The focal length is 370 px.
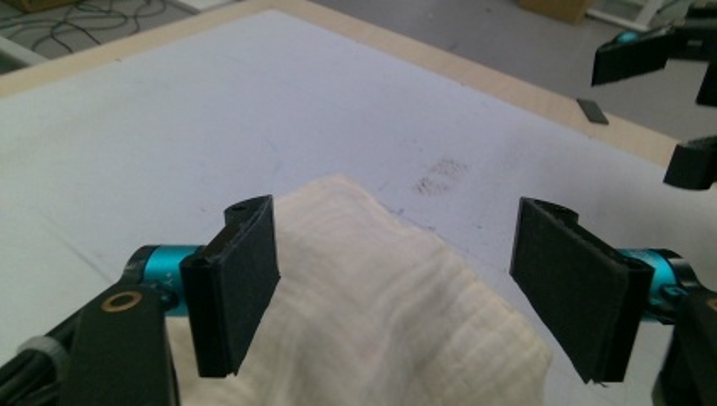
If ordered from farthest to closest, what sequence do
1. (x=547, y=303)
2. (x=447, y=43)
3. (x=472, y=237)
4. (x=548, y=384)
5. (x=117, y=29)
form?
(x=447, y=43) > (x=117, y=29) > (x=472, y=237) > (x=548, y=384) > (x=547, y=303)

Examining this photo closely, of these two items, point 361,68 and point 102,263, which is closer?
point 102,263

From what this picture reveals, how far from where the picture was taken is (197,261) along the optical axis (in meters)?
0.07

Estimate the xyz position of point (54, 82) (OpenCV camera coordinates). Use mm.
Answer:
(-242, -96, 290)

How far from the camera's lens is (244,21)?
409 millimetres

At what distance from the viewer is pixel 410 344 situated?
0.420 feet

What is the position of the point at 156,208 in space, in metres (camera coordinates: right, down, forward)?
(-0.121, 0.003, 0.218)

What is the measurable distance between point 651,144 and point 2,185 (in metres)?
0.53

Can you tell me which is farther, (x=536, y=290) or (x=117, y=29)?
(x=117, y=29)

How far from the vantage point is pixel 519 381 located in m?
0.13

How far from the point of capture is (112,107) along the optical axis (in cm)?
27.7

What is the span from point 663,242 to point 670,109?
1.93 metres

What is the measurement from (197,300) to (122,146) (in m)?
0.23

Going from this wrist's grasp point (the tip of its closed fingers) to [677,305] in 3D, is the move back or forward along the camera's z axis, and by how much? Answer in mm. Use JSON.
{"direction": "back", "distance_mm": 47}

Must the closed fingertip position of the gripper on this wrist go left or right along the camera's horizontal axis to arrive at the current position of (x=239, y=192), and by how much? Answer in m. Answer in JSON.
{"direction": "left", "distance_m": 0.086}

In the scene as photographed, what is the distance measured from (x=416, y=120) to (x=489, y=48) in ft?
6.50

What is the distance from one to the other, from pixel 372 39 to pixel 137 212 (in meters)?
0.33

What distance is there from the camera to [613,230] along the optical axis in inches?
9.94

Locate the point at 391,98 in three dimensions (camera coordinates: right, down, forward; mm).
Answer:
(30, -94, 333)

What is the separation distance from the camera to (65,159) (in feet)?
0.77

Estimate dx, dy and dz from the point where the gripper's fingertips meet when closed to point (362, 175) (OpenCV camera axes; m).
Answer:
(-0.007, -0.027, 0.146)

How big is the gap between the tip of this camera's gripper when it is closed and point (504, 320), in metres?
0.07

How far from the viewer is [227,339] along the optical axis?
67 mm

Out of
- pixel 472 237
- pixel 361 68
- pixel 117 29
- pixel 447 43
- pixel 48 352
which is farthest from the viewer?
pixel 447 43

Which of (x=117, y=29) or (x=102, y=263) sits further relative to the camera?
(x=117, y=29)

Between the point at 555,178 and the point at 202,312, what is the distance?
286 mm

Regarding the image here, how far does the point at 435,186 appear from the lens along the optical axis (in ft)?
0.85
